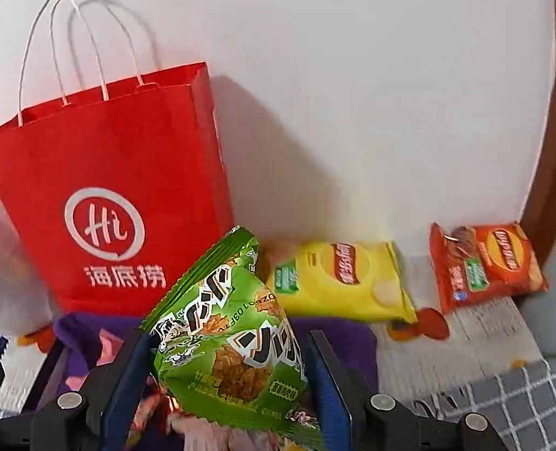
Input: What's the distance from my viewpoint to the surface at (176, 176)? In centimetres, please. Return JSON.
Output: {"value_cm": 25.5}
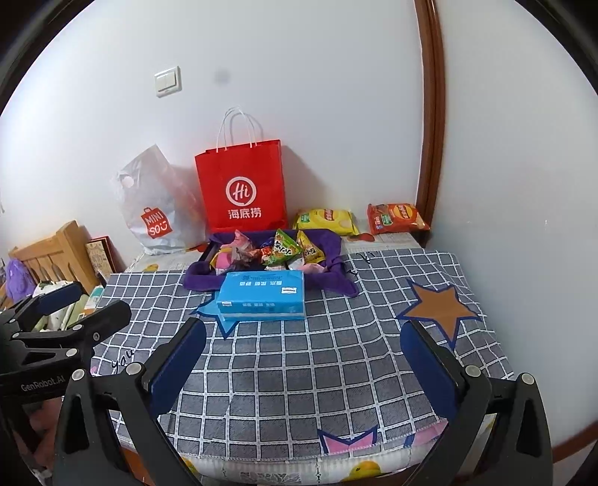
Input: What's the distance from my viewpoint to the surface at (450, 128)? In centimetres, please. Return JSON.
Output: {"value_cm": 50.1}
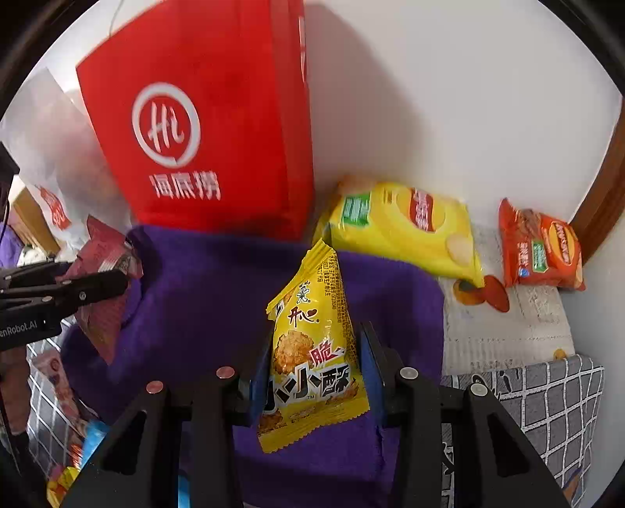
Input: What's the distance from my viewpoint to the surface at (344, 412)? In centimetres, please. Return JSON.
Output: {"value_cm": 9.8}
